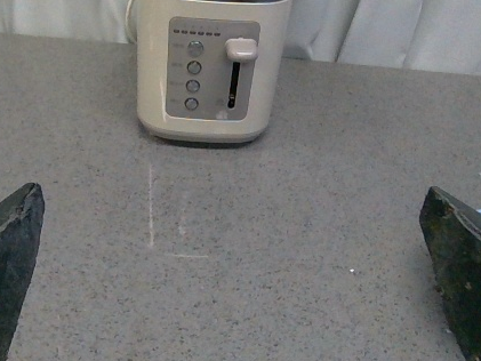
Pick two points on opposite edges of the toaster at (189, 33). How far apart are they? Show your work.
True span ~ 14.4 cm
Edge pixels: (136, 30), (283, 41)
Apparent span = sqrt((283 - 136)**2 + (41 - 30)**2) = 147 px
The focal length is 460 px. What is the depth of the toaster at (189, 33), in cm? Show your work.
Depth = focal length * true span / apparent span = 460 * 14.4 / 147 = 45.1 cm
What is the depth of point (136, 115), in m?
0.559
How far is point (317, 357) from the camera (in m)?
0.318
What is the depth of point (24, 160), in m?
0.479
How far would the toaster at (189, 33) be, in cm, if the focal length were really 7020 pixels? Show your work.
Depth = focal length * true span / apparent span = 7020 * 14.4 / 147 = 687.7 cm
